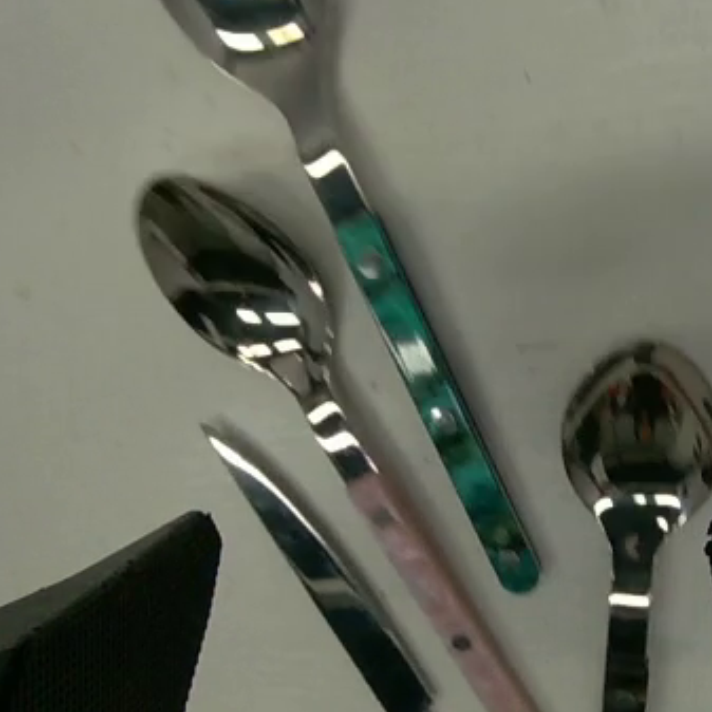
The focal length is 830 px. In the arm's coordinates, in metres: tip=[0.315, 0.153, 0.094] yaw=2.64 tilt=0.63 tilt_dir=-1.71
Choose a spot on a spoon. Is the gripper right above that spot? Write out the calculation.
Spoon: at (641, 434)
Where the gripper would land: (546, 388)
Offset right in the image ≈ 0.027 m
Offset up in the image ≈ -0.002 m
Image right, in the arm's axes = (cos(yaw), sin(yaw)) = (cos(2.64), sin(2.64)) = (-0.877, 0.481)
Image up, in the arm's axes = (-sin(yaw), cos(yaw)) = (-0.481, -0.877)
Move = offset right × image right + offset up × image up = 0.027 × (-0.877, 0.481) + (-0.002) × (-0.481, -0.877) = (-0.023, 0.015) m
Target = tip + move = (0.315, 0.153) + (-0.023, 0.015) = (0.292, 0.168) m
Length of the move = √((-0.023)² + 0.015²) = 0.027 m
Lined up (within 0.02 m)? 0.027 ≥ 0.02, so no
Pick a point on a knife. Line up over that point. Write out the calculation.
Knife: at (356, 613)
Where the gripper would land: (546, 388)
Offset right in the image ≈ -0.058 m
Offset up in the image ≈ -0.077 m
Image right, in the arm's axes = (cos(yaw), sin(yaw)) = (cos(2.64), sin(2.64)) = (-0.877, 0.481)
Image up, in the arm's axes = (-sin(yaw), cos(yaw)) = (-0.481, -0.877)
Move = offset right × image right + offset up × image up = -0.058 × (-0.877, 0.481) + (-0.077) × (-0.481, -0.877) = (0.088, 0.040) m
Target = tip + move = (0.315, 0.153) + (0.088, 0.040) = (0.403, 0.193) m
Length of the move = √(0.088² + 0.040²) = 0.097 m
Lined up to begin with (within 0.02 m)? 0.097 ≥ 0.02, so no
